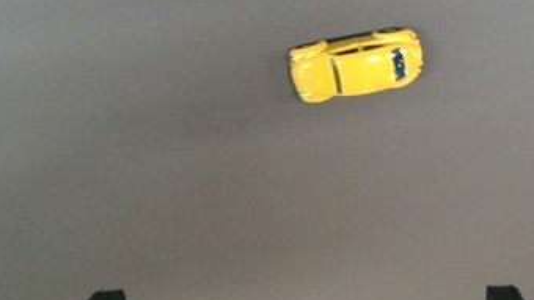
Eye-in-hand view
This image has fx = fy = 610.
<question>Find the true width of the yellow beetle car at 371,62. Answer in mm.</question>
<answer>about 47 mm</answer>
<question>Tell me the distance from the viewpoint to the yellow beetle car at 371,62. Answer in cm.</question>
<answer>about 47.7 cm</answer>
